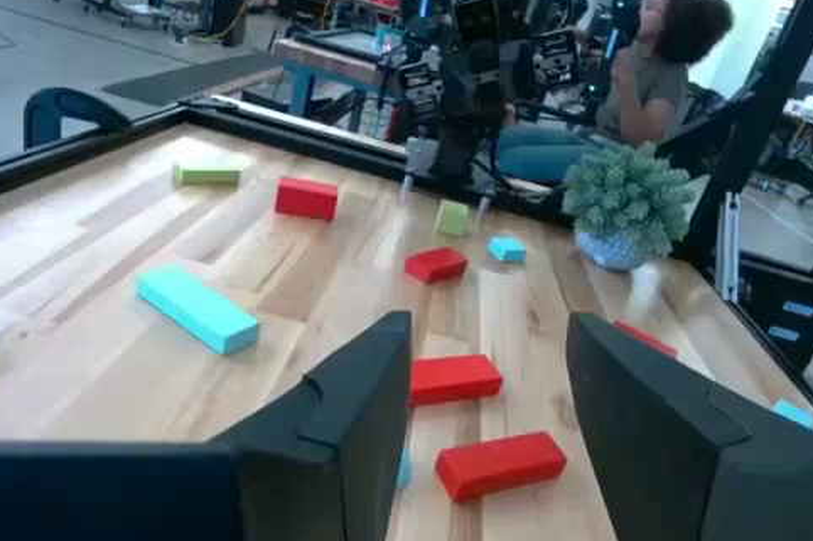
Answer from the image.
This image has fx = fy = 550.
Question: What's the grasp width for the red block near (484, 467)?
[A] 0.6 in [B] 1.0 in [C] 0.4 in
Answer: B

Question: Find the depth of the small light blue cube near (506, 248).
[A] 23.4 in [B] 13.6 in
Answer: A

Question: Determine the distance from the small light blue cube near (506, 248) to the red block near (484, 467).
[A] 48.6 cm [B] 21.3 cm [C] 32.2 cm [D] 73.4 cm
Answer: C

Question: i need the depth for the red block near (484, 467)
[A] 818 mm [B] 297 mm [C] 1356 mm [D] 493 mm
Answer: B

